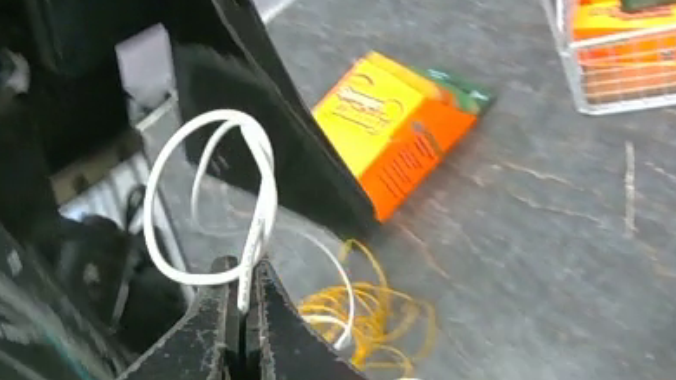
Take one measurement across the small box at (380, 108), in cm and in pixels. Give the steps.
Real size ≈ 9.7 cm
Edges: (344, 75), (439, 162)
Size in pixels = sqrt((439 - 344)^2 + (162 - 75)^2) = 129 px
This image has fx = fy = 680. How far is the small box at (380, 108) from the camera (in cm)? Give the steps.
Distance from the camera = focal length * real size / size in pixels = 680 * 9.7 / 129 = 51.1 cm
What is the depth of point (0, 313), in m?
0.153
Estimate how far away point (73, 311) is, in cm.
14.2
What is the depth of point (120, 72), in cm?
22.0
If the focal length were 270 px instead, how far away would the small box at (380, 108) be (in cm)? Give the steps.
Distance from the camera = focal length * real size / size in pixels = 270 * 9.7 / 129 = 20.3 cm
